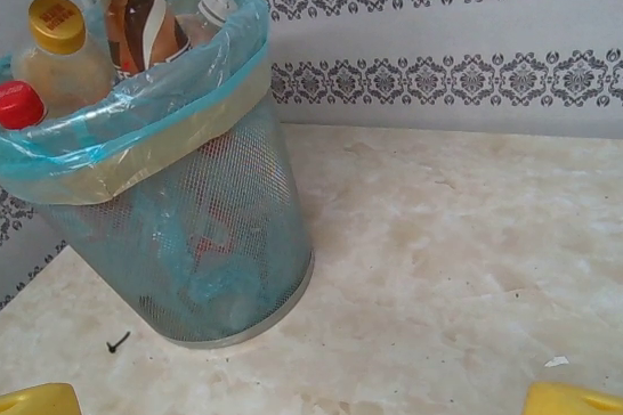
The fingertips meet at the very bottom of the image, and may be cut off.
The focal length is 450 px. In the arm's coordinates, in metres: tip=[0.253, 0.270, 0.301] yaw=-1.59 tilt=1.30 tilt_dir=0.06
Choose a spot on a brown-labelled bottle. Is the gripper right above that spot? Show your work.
Brown-labelled bottle: at (144, 21)
Where the gripper would land: below the picture
Gap right in the picture ≈ -0.097 m
Gap up in the picture ≈ 0.264 m
Picture right, in the arm's axes = (cos(yaw), sin(yaw)) = (cos(-1.59), sin(-1.59)) = (-0.019, -1.000)
Picture up, in the arm's axes = (-sin(yaw), cos(yaw)) = (1.000, -0.019)
Move = gap right * picture right + gap up * picture up = -0.097 * (-0.019, -1.000) + 0.264 * (1.000, -0.019) = (0.266, 0.092) m
Target = tip + move = (0.253, 0.270) + (0.266, 0.092) = (0.519, 0.362) m
Distance to move = sqrt(0.266^2 + 0.092^2) = 0.281 m
Lined up (within 0.02 m)? 0.281 >= 0.02, so no
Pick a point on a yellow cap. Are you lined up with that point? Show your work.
Yellow cap: at (56, 24)
Where the gripper would land: below the picture
Gap right in the picture ≈ -0.138 m
Gap up in the picture ≈ 0.236 m
Picture right, in the arm's axes = (cos(yaw), sin(yaw)) = (cos(-1.59), sin(-1.59)) = (-0.019, -1.000)
Picture up, in the arm's axes = (-sin(yaw), cos(yaw)) = (1.000, -0.019)
Move = gap right * picture right + gap up * picture up = -0.138 * (-0.019, -1.000) + 0.236 * (1.000, -0.019) = (0.239, 0.134) m
Target = tip + move = (0.253, 0.270) + (0.239, 0.134) = (0.492, 0.404) m
Distance to move = sqrt(0.239^2 + 0.134^2) = 0.274 m
Lined up (within 0.02 m)? 0.274 >= 0.02, so no
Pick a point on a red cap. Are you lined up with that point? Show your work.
Red cap: at (15, 104)
Where the gripper would land: below the picture
Gap right in the picture ≈ -0.179 m
Gap up in the picture ≈ 0.215 m
Picture right, in the arm's axes = (cos(yaw), sin(yaw)) = (cos(-1.59), sin(-1.59)) = (-0.019, -1.000)
Picture up, in the arm's axes = (-sin(yaw), cos(yaw)) = (1.000, -0.019)
Move = gap right * picture right + gap up * picture up = -0.179 * (-0.019, -1.000) + 0.215 * (1.000, -0.019) = (0.218, 0.175) m
Target = tip + move = (0.253, 0.270) + (0.218, 0.175) = (0.471, 0.445) m
Distance to move = sqrt(0.218^2 + 0.175^2) = 0.280 m
Lined up (within 0.02 m)? 0.280 >= 0.02, so no
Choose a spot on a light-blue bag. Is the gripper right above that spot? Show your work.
Light-blue bag: at (104, 129)
Where the gripper would land: below the picture
Gap right in the picture ≈ -0.123 m
Gap up in the picture ≈ 0.196 m
Picture right, in the arm's axes = (cos(yaw), sin(yaw)) = (cos(-1.59), sin(-1.59)) = (-0.019, -1.000)
Picture up, in the arm's axes = (-sin(yaw), cos(yaw)) = (1.000, -0.019)
Move = gap right * picture right + gap up * picture up = -0.123 * (-0.019, -1.000) + 0.196 * (1.000, -0.019) = (0.198, 0.119) m
Target = tip + move = (0.253, 0.270) + (0.198, 0.119) = (0.451, 0.389) m
Distance to move = sqrt(0.198^2 + 0.119^2) = 0.231 m
Lined up (within 0.02 m)? 0.231 >= 0.02, so no
